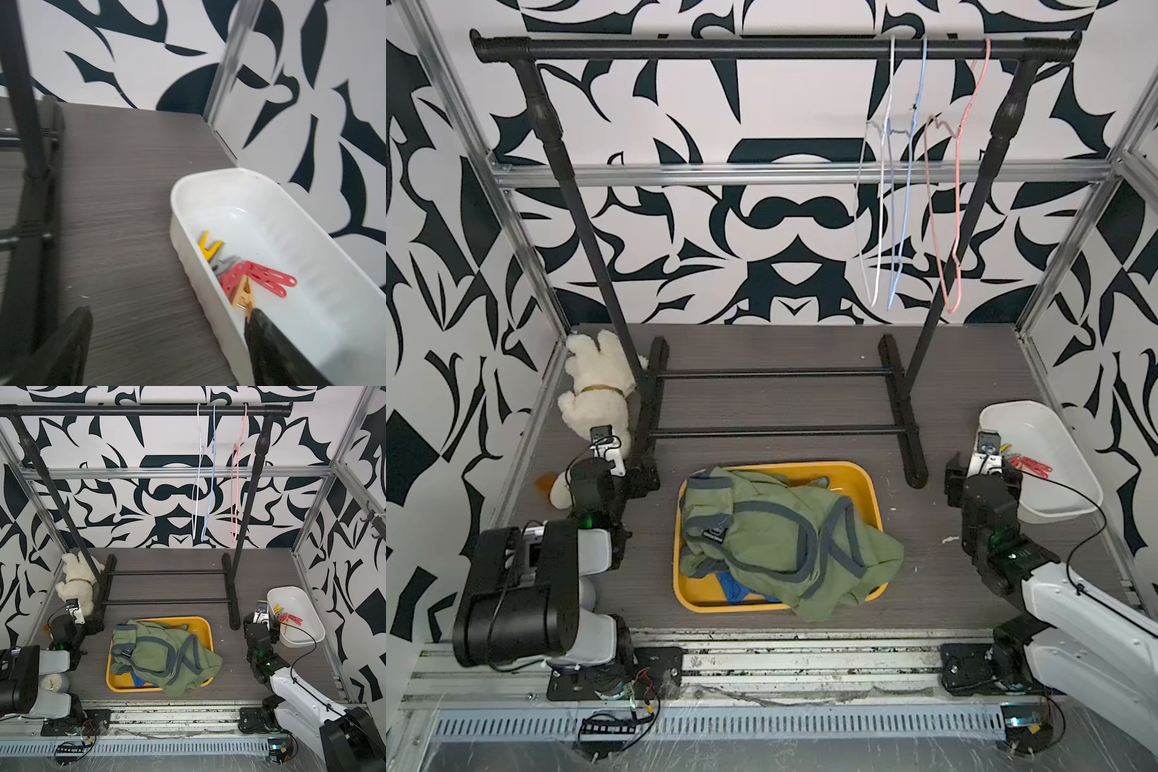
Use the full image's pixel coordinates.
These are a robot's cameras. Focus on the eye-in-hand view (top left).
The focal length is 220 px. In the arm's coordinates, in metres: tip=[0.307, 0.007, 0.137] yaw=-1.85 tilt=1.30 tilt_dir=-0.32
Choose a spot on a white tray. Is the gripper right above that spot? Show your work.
White tray: pixel (311, 234)
Where the gripper would land: (151, 378)
Offset right in the image ≈ 0.184 m
Offset up in the image ≈ 0.133 m
Image right, in the arm's axes = (cos(yaw), sin(yaw)) = (cos(-1.85), sin(-1.85)) = (-0.276, -0.961)
Image up, in the arm's axes = (-sin(yaw), cos(yaw)) = (0.961, -0.276)
Move = offset right × image right + offset up × image up = 0.184 × (-0.276, -0.961) + 0.133 × (0.961, -0.276) = (0.077, -0.214) m
Target = tip + move = (0.307, 0.007) + (0.077, -0.214) = (0.384, -0.207) m
Distance to move = √(0.077² + (-0.214)²) = 0.227 m
Lined up (within 0.02 m)? 0.227 ≥ 0.02, so no
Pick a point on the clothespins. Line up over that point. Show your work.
Clothespins: pixel (262, 278)
Where the gripper would land: (151, 378)
Offset right in the image ≈ 0.121 m
Offset up in the image ≈ 0.091 m
Image right, in the arm's axes = (cos(yaw), sin(yaw)) = (cos(-1.85), sin(-1.85)) = (-0.276, -0.961)
Image up, in the arm's axes = (-sin(yaw), cos(yaw)) = (0.961, -0.276)
Move = offset right × image right + offset up × image up = 0.121 × (-0.276, -0.961) + 0.091 × (0.961, -0.276) = (0.054, -0.141) m
Target = tip + move = (0.307, 0.007) + (0.054, -0.141) = (0.361, -0.134) m
Distance to move = √(0.054² + (-0.141)²) = 0.151 m
Lined up before moving (within 0.02 m)? 0.151 ≥ 0.02, so no
